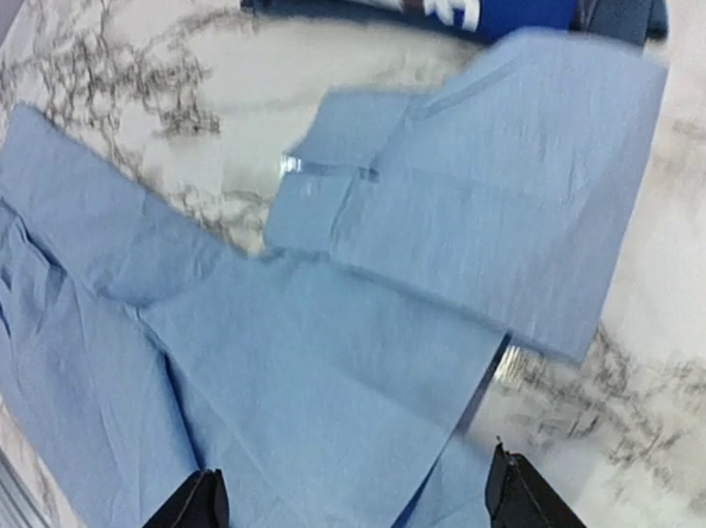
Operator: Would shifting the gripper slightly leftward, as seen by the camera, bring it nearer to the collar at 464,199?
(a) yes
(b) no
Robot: (b) no
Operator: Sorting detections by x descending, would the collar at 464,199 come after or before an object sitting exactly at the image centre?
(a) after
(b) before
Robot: (b) before
